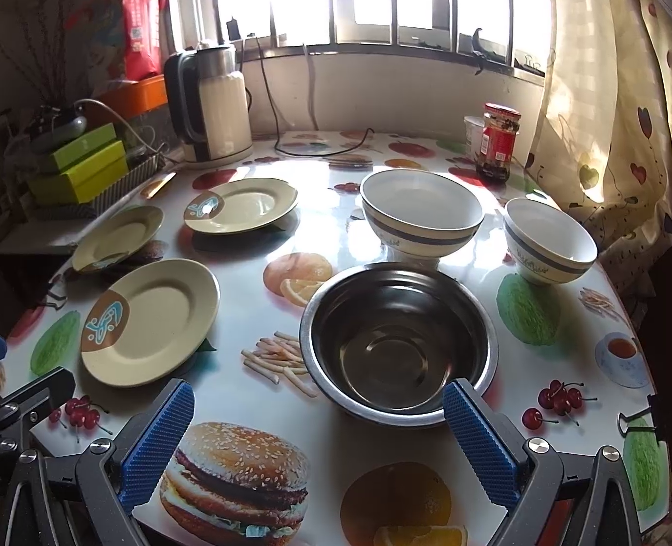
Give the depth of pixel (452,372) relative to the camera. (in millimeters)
I'd say 189 millimeters.

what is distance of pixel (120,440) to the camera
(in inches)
Roughly 2.3 inches from the viewpoint.

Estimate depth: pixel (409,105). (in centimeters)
About 61.6 centimeters from the camera.

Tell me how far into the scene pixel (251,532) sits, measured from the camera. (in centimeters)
Around 11.6 centimeters.

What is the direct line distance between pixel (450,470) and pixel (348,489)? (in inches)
Estimated: 2.5 inches.

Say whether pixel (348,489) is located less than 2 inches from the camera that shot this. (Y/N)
N

